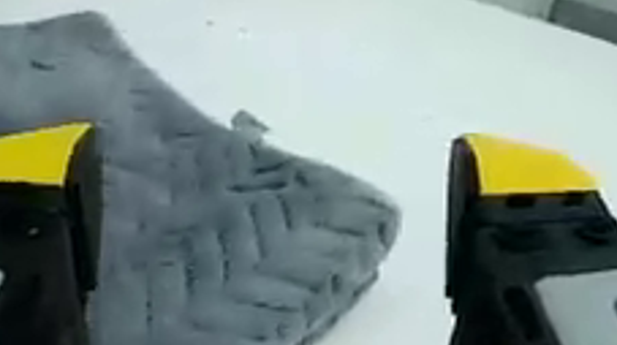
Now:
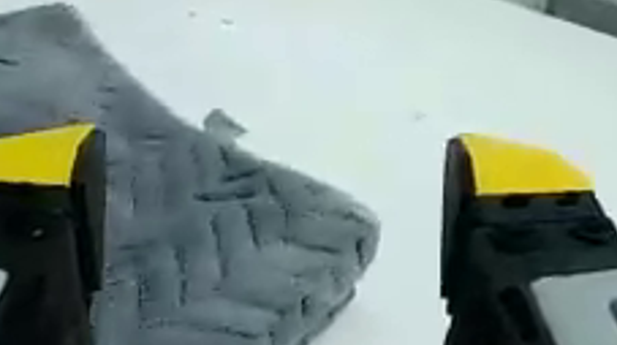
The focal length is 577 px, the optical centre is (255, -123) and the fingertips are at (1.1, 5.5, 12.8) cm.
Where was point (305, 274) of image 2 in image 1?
[334, 255]
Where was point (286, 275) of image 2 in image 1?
[317, 256]
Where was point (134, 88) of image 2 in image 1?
[164, 90]
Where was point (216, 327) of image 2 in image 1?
[256, 302]
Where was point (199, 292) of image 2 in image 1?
[240, 270]
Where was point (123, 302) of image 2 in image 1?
[173, 281]
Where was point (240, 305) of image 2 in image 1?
[277, 282]
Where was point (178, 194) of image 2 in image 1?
[212, 185]
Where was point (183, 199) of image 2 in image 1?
[218, 190]
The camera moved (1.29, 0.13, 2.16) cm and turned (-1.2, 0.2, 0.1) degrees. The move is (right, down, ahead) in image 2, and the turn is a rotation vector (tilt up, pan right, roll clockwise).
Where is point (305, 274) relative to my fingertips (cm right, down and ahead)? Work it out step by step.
Match in image 1: (334, 255)
Lens distortion: too large to triangulate
Estimated depth ≈ 17.5 cm
Right of the camera ≈ 1.8 cm
Down from the camera ≈ 14.6 cm
Offset = (right, down, depth) - fingertips = (1.8, 14.6, 17.5) - (1.1, 5.5, 12.8) = (0.7, 9.1, 4.7) cm
Between the fingers? no
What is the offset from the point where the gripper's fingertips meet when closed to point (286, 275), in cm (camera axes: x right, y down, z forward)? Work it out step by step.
Match in image 1: (317, 256)
Lens distortion: too large to triangulate
Estimated depth ≈ 17.2 cm
Right of the camera ≈ 1.1 cm
Down from the camera ≈ 14.4 cm
Offset = (right, down, depth) - fingertips = (1.1, 14.4, 17.2) - (1.1, 5.5, 12.8) = (0.0, 8.9, 4.4) cm
Between the fingers? no
